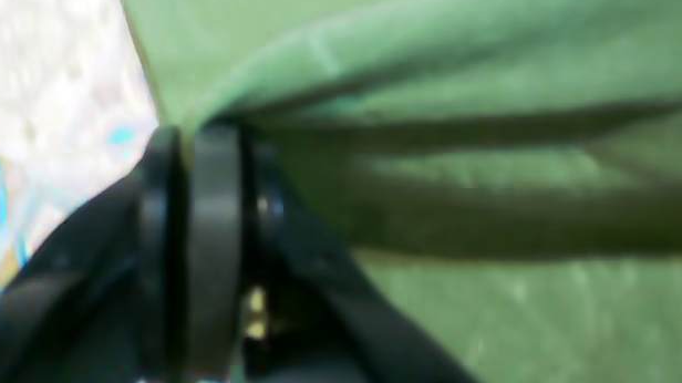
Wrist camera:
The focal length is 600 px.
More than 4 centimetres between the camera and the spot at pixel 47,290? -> yes
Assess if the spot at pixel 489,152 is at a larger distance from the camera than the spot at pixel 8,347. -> yes
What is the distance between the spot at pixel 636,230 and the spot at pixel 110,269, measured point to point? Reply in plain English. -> The distance is about 16.0 centimetres.
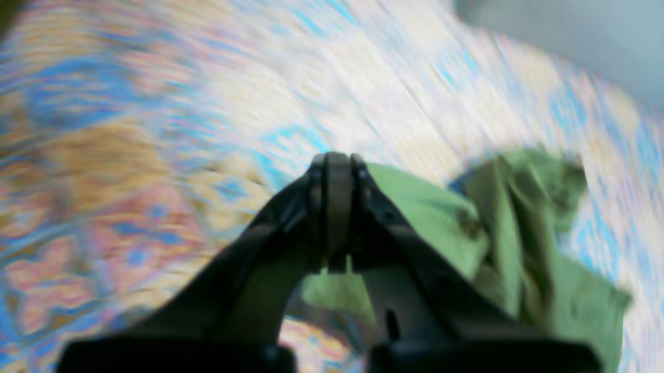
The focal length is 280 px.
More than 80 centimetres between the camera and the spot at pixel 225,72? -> no
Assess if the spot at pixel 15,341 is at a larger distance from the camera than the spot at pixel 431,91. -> no
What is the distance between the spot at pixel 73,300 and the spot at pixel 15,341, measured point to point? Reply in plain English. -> The distance is about 4.7 centimetres.
